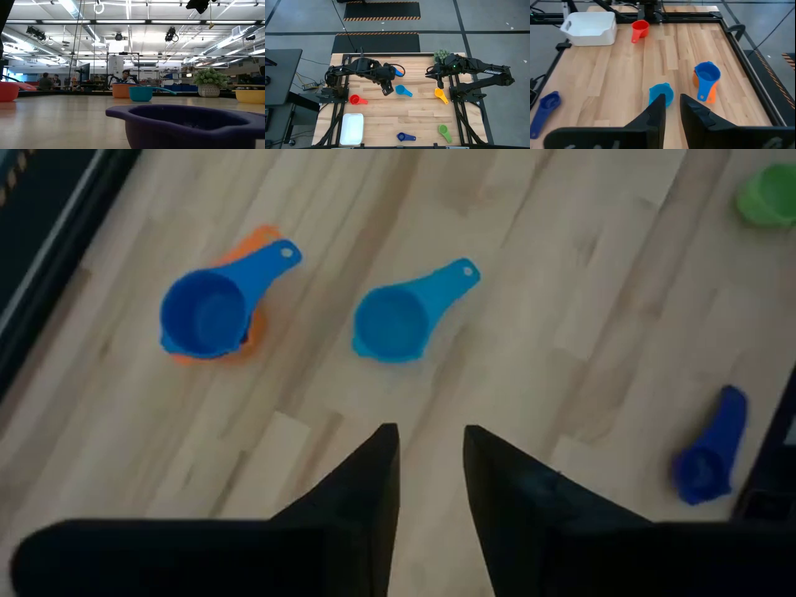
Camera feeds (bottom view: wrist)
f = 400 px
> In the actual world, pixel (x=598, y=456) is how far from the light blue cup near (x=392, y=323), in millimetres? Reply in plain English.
Taking depth into account, pixel (x=598, y=456) and the light blue cup near (x=392, y=323) are 251 millimeters apart.
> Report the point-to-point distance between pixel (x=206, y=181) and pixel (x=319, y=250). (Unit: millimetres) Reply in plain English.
The Euclidean distance from pixel (x=206, y=181) to pixel (x=319, y=250) measures 142 millimeters.
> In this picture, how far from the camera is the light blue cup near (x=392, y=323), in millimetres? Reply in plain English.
The light blue cup near (x=392, y=323) is at a depth of 385 millimeters.
